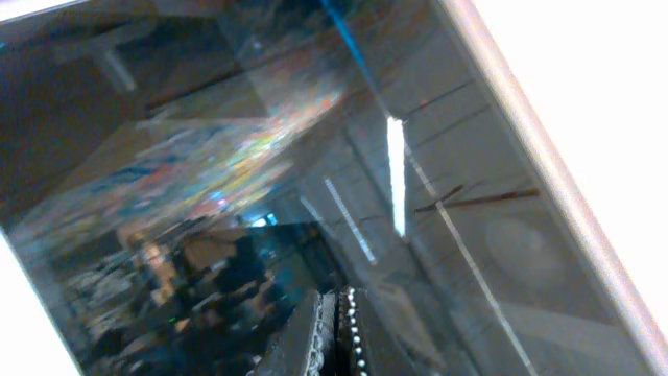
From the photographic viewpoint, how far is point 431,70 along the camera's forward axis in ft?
2.580

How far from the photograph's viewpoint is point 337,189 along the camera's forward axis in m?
0.856

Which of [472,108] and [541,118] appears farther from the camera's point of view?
[472,108]

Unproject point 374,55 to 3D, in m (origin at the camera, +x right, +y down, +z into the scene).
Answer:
(0.093, -0.329, 0.841)

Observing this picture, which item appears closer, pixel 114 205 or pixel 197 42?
pixel 114 205

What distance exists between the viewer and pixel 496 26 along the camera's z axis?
2.158ft

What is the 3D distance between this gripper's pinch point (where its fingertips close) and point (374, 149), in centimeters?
82.0

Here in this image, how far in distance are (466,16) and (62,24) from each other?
742 millimetres

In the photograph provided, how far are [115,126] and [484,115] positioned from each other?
780 millimetres

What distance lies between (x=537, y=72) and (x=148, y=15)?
750 mm

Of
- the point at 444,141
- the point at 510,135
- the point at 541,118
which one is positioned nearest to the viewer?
the point at 541,118

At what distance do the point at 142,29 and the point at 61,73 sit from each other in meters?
0.160

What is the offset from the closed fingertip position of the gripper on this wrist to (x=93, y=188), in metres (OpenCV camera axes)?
(-0.438, -0.034, 0.511)

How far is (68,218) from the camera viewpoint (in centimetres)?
57.7

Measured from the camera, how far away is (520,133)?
696mm

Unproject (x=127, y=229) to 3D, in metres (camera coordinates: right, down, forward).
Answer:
(-0.399, 0.078, 0.644)

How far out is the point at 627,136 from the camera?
1.977 ft

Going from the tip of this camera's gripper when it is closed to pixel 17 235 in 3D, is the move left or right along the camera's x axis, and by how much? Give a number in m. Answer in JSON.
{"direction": "left", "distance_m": 0.495}

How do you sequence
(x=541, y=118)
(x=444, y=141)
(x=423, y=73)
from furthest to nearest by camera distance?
1. (x=444, y=141)
2. (x=423, y=73)
3. (x=541, y=118)

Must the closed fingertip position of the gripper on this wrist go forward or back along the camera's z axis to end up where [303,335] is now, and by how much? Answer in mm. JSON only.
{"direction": "back", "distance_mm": 28}

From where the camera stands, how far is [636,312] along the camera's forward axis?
0.711 meters

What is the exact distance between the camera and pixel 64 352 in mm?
475

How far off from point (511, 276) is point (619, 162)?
0.505 metres

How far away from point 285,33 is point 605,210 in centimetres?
76.9

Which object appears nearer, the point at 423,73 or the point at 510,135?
the point at 510,135

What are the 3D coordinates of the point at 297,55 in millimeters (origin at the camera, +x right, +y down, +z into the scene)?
(-89, -306, 781)

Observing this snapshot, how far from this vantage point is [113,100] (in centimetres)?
62.2
